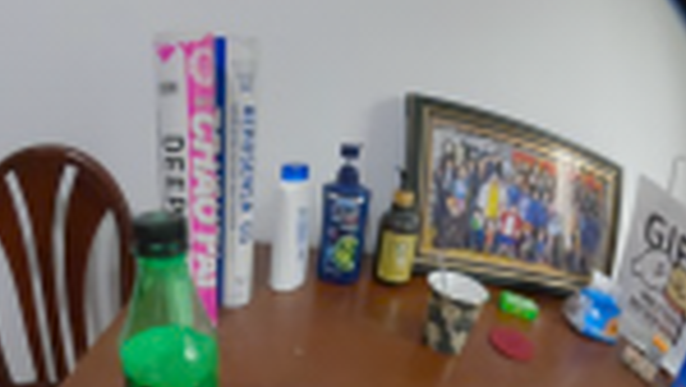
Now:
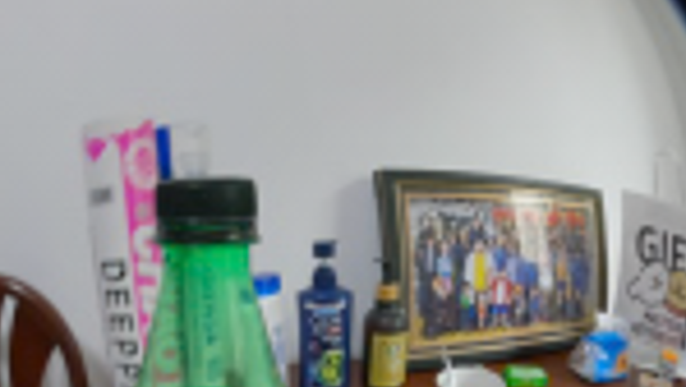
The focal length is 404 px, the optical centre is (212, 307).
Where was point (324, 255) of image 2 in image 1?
[350, 156]
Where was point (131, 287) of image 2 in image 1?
[186, 158]
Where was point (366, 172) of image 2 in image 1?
[399, 93]
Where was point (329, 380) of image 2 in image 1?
[342, 262]
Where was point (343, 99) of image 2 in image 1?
[386, 27]
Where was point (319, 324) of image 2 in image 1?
[340, 214]
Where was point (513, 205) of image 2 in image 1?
[533, 152]
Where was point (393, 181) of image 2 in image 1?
[422, 106]
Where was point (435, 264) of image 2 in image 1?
[451, 185]
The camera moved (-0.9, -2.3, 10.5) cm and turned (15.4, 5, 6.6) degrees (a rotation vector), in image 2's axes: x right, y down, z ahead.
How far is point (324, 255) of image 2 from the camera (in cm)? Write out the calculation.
In image 1: (350, 156)
Lens distortion: too large to triangulate
Depth ≈ 54.8 cm
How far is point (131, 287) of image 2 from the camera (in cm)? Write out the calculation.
In image 1: (186, 158)
Lens distortion: too large to triangulate
Depth ≈ 35.0 cm
